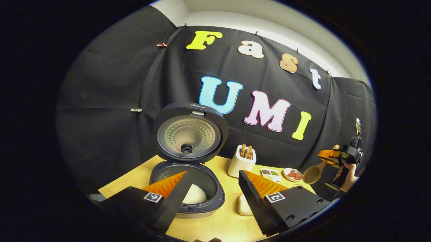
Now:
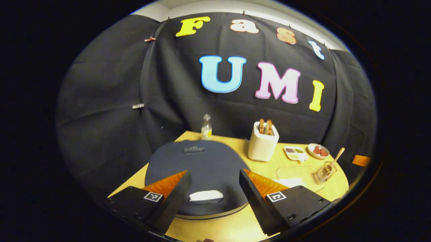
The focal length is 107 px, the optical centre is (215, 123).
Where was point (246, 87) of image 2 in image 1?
[237, 113]
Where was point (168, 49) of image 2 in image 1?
[176, 60]
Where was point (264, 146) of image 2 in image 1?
[243, 166]
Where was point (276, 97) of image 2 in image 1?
[262, 125]
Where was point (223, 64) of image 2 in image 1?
[222, 87]
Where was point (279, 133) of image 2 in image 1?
[257, 157]
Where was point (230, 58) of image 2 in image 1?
[229, 82]
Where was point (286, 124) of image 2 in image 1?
[266, 149]
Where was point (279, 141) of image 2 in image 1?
[257, 164]
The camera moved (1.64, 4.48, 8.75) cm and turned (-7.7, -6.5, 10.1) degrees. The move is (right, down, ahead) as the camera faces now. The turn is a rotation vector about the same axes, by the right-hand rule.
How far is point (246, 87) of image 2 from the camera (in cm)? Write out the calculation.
Same point in image 1: (237, 113)
Lens distortion: too large to triangulate
Depth: about 69.1 cm
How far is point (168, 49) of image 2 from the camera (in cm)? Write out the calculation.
Same point in image 1: (176, 60)
Lens distortion: too large to triangulate
Depth: about 66.0 cm
